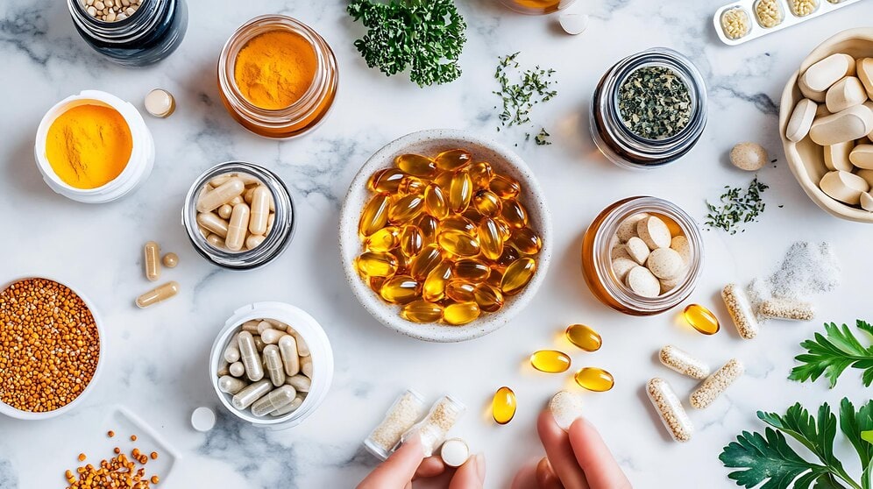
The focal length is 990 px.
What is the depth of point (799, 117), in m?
0.49
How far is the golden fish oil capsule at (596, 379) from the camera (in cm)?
50.7
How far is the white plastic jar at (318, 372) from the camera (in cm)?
48.4
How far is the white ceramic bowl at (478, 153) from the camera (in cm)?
48.2
